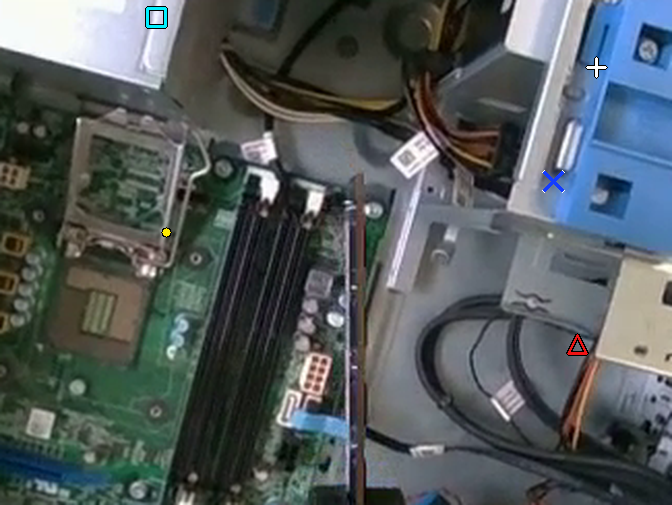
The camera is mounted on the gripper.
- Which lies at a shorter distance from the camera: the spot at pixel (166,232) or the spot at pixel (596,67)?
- The spot at pixel (596,67) is nearer the lens.
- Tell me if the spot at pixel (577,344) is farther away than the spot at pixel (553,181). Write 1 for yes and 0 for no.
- 1
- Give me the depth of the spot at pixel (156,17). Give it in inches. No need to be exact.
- The depth is 9 in.
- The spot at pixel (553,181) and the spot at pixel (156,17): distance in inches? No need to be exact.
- 5 in or so.
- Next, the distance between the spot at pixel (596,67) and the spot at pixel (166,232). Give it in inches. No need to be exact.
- Approximately 8 in.
